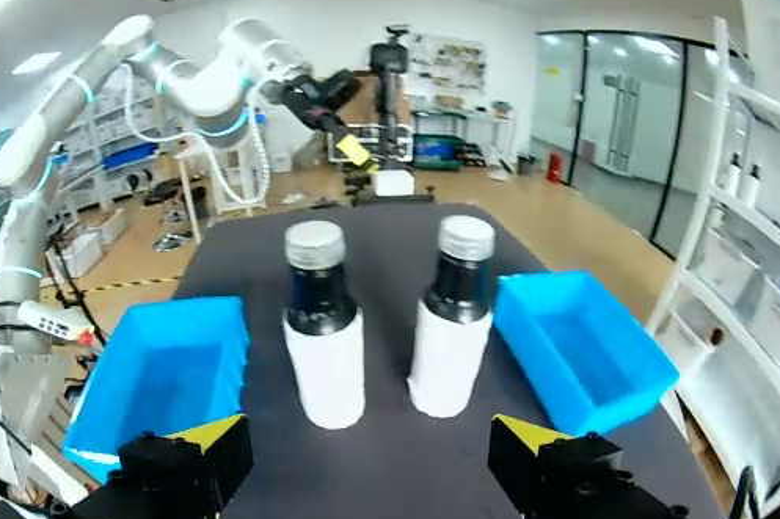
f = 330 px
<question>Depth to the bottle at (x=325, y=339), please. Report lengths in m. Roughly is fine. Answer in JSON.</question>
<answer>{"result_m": 0.24}</answer>
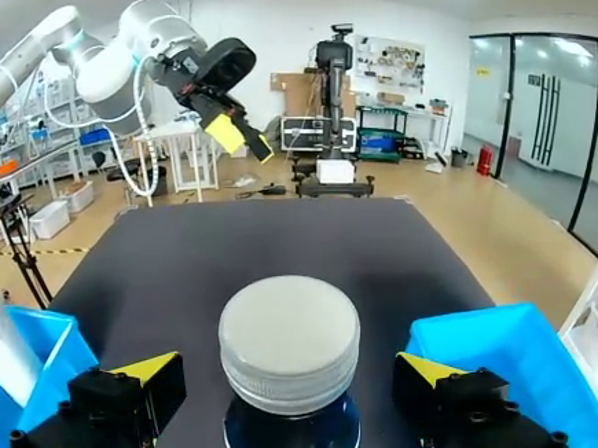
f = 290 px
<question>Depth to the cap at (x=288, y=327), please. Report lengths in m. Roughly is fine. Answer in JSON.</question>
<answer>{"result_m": 0.08}</answer>
